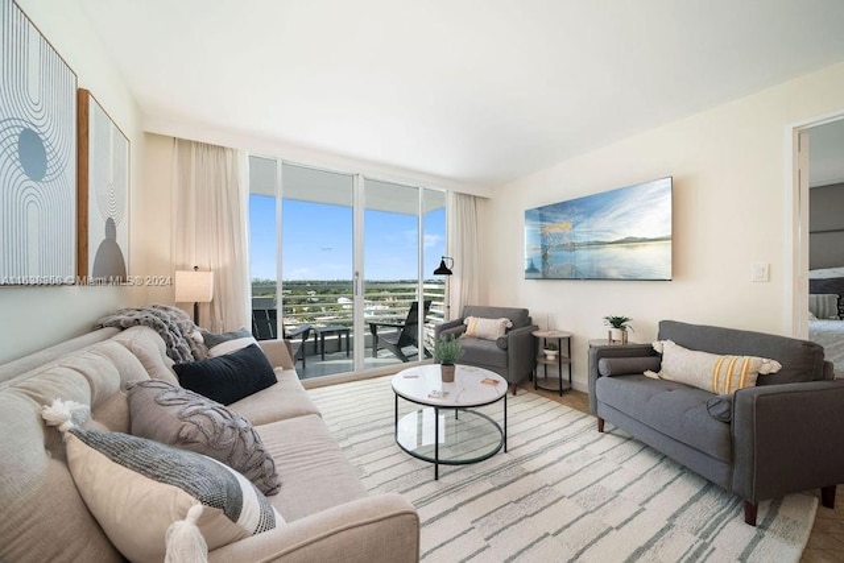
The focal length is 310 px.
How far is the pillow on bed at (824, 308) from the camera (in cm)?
315.4
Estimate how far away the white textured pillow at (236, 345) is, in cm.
207.4
